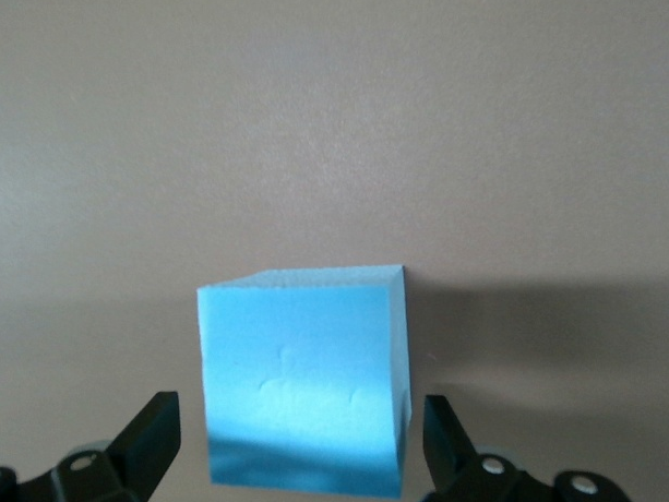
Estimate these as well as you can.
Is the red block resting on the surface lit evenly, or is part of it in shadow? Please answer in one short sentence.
The block is light blue rather than red, and its lower part is in shadow.

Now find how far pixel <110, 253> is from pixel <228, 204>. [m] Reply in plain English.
Approximately 0.064 metres.

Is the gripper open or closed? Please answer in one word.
Open

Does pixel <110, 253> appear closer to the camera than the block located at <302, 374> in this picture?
nope

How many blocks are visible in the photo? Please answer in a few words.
One block

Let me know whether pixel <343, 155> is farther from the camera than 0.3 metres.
nope

